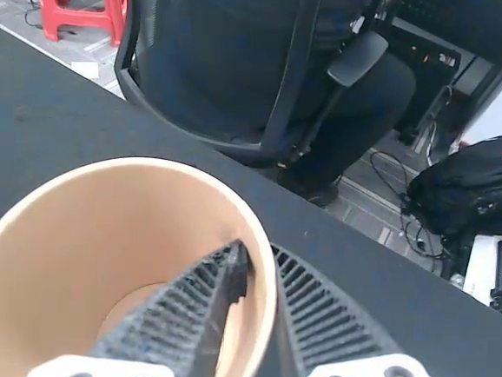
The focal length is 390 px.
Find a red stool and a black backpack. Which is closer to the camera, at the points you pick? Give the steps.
Red stool: at (113, 20), depth ≈ 144.0 cm
Black backpack: at (478, 191), depth ≈ 79.4 cm
Comparison: 79.4 < 144.0
Closer: black backpack
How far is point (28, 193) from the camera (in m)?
0.38
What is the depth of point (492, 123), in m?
0.98
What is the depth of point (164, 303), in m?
0.10
